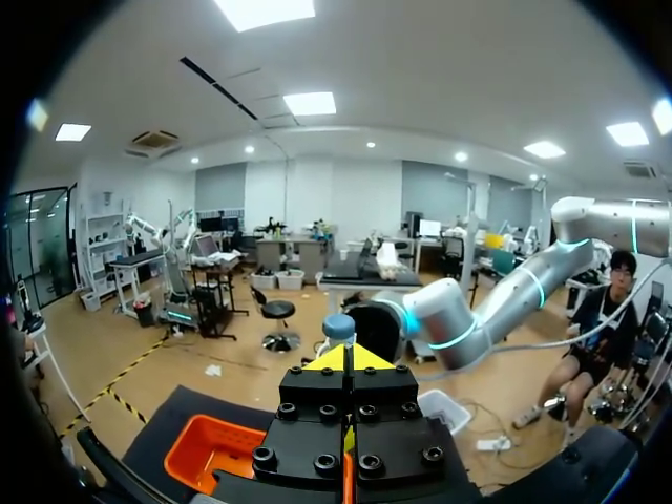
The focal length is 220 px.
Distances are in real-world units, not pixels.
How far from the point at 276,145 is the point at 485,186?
197.28 inches

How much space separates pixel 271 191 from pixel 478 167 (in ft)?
15.96

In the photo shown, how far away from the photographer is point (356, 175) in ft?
15.31

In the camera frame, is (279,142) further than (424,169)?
No

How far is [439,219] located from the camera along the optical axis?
193.96 inches

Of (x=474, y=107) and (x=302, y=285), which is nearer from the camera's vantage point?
(x=474, y=107)

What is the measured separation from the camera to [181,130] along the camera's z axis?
224.6cm

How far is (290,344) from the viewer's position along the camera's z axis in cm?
193.7

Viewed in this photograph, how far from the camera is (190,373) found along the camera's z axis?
1.31 metres

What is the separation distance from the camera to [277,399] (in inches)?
49.77

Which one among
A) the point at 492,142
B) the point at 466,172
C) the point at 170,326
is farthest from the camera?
the point at 466,172

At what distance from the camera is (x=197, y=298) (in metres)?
1.82

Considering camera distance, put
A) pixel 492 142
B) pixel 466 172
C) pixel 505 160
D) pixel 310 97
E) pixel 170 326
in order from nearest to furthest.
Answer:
1. pixel 170 326
2. pixel 310 97
3. pixel 492 142
4. pixel 505 160
5. pixel 466 172

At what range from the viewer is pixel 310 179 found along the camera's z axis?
4.51 m

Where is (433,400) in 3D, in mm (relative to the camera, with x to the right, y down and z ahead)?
(502, 806, 1055)

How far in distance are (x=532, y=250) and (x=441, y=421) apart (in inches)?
184.00

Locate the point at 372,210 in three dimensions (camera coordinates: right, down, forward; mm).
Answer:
(555, -1158, 4834)

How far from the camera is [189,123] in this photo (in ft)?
6.92

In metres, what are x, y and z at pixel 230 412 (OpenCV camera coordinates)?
(-0.276, 0.353, 0.387)

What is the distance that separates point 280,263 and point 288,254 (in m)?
0.23

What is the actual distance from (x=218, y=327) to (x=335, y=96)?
9.686 ft

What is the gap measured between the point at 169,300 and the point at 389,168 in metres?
4.75

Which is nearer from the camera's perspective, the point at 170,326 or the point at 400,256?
the point at 170,326
